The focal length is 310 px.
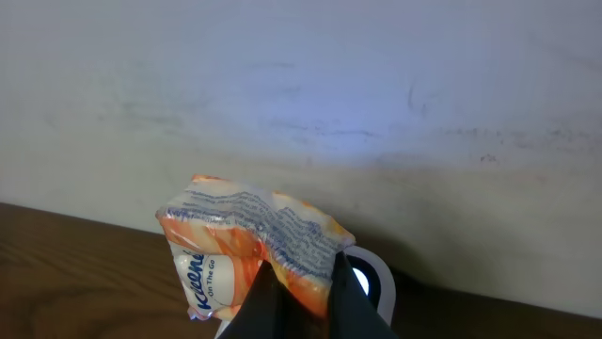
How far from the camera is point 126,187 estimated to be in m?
0.291

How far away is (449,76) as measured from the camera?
0.466ft

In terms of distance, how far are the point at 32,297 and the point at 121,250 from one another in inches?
3.20

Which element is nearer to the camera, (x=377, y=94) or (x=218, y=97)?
(x=377, y=94)

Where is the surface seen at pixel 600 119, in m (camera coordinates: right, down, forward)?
(0.133, -0.022, 0.133)

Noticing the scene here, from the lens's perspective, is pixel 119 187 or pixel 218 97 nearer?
pixel 218 97

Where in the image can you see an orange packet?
(246, 238)

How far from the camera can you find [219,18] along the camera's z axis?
0.528ft

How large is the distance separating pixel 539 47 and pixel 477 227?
0.112 metres

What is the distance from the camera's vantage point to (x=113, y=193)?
1.001ft

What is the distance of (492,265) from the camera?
0.210 m

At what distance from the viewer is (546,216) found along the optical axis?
0.170 metres

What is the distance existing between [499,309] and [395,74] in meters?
0.200

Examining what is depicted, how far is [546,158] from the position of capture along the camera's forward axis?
150mm

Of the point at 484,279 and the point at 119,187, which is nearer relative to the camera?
the point at 484,279

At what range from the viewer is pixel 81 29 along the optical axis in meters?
0.194

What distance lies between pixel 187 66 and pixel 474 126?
0.541ft

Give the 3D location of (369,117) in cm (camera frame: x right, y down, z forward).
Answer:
(4.0, -2.9, 17.1)
